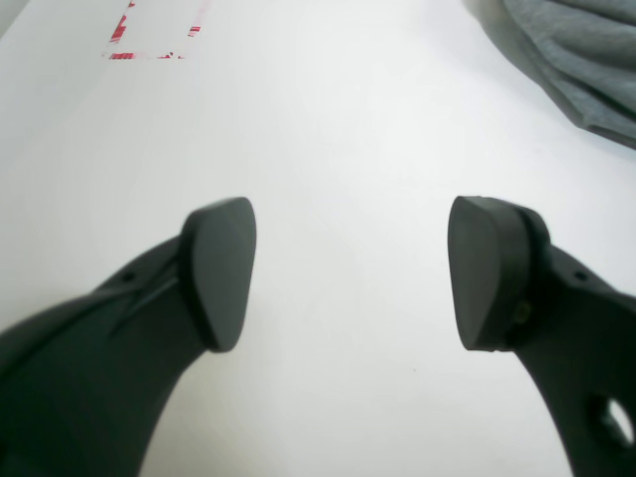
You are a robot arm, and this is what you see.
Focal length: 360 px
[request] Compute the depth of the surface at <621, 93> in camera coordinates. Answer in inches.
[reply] It's about 7.7 in away.
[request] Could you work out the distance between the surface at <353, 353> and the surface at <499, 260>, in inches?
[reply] ~5.1 in
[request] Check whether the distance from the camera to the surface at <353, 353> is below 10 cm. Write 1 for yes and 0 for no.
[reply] 0
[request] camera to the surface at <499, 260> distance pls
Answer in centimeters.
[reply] It's about 7.0 cm away.
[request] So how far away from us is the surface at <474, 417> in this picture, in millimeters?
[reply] 158 mm.
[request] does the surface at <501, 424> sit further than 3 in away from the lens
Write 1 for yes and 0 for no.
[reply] 1
